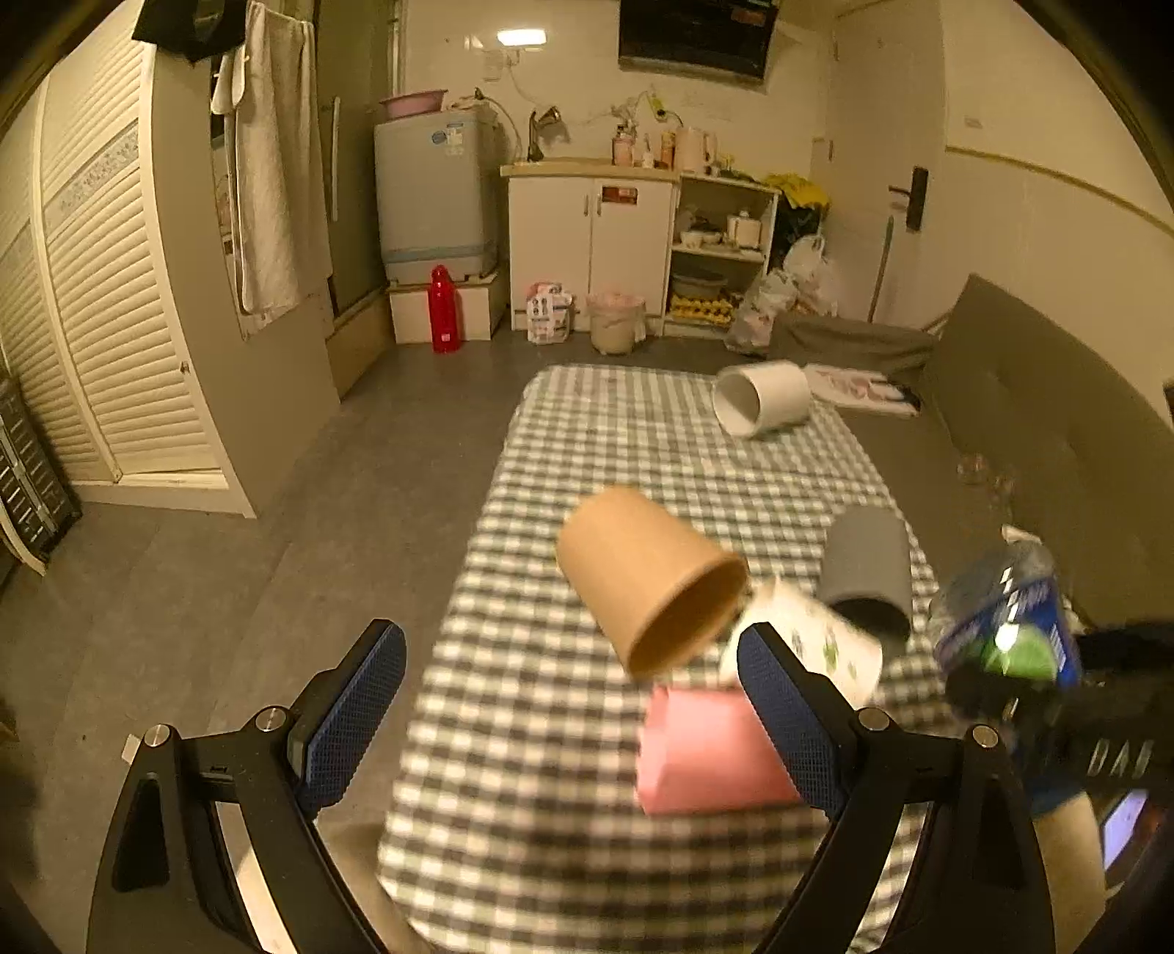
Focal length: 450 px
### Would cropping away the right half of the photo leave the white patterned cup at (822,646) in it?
no

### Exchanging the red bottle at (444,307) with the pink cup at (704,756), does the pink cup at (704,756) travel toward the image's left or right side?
left

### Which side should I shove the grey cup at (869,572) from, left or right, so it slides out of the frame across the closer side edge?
left

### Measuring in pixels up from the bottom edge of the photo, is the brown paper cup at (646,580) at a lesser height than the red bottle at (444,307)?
yes

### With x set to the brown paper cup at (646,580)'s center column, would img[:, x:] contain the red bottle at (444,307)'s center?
no

